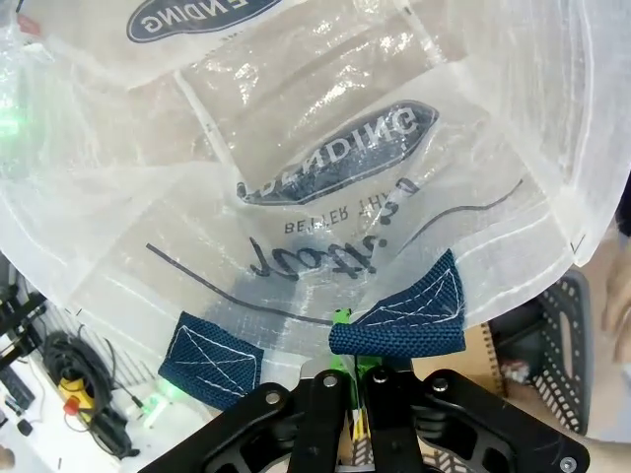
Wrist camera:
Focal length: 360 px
Operator: what depth is the spot at pixel 192,86 at
Robot: Approx. 22.6cm.
Operator: Would the spot at pixel 405,103 be farther from the viewpoint than the spot at pixel 116,433? Reply YES or NO.
Robot: NO.
Operator: Estimate, in the real 3D scene, the distance from the spot at pixel 425,173 to the spot at pixel 405,103.
Robot: Approx. 5.0cm.
Operator: Which of these is closer to the viewer: the spot at pixel 62,319 or the spot at pixel 425,173?
Robot: The spot at pixel 425,173.
